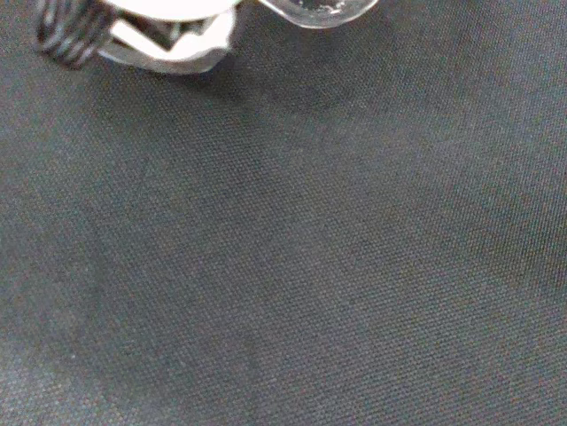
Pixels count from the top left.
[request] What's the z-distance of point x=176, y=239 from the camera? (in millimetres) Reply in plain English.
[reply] Close to 112 mm.
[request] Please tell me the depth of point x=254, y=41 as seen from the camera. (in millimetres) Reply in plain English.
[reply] It's about 130 mm away.
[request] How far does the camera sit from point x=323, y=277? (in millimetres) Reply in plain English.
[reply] That's 114 mm.
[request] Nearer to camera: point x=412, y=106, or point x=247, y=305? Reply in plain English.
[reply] Point x=247, y=305 is closest.
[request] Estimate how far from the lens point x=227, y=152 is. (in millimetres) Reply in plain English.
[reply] I'd say 120 mm.
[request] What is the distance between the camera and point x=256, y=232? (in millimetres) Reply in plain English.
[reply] I'd estimate 115 mm.
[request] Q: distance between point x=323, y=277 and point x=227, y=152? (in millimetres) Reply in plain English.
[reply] Approximately 35 mm.
